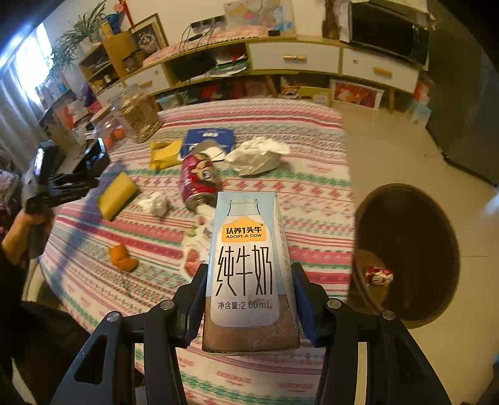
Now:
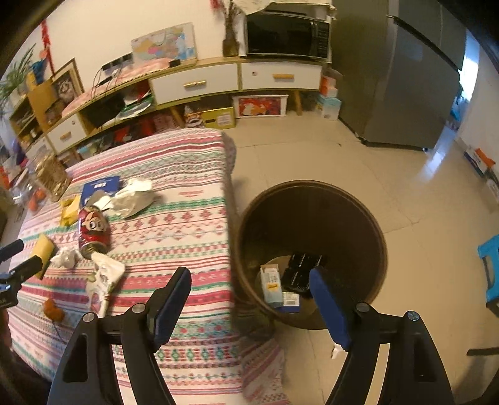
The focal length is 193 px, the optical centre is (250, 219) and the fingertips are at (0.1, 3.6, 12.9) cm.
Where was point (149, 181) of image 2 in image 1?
[286, 144]
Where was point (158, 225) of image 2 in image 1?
[285, 192]
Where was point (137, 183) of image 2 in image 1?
[271, 143]
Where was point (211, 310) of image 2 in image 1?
[333, 290]
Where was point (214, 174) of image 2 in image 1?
[340, 155]
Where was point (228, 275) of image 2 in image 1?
[352, 259]
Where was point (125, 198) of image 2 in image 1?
[254, 155]
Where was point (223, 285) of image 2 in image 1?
[347, 268]
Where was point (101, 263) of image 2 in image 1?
[209, 217]
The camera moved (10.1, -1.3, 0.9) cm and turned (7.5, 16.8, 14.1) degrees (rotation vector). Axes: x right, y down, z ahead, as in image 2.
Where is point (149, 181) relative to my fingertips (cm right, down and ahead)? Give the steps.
In image 1: (286, 144)
Lens distortion: too large to triangulate
Depth ≈ 25.2 cm
Right of the camera ≈ -14.9 cm
Down from the camera ≈ -5.6 cm
From the fingertips = (right, down, depth) - fingertips = (-14.9, -5.6, 25.2) - (0.1, 3.6, 12.9) = (-15.0, -9.2, 12.3) cm
Would closing now pinch that exact spot? no
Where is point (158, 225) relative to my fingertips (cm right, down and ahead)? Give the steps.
In image 1: (285, 192)
Lens distortion: too large to triangulate
Depth ≈ 26.5 cm
Right of the camera ≈ -13.8 cm
Down from the camera ≈ 1.0 cm
From the fingertips = (right, down, depth) - fingertips = (-13.8, 1.0, 26.5) - (0.1, 3.6, 12.9) = (-13.9, -2.6, 13.6) cm
Would closing now pinch that exact spot? no
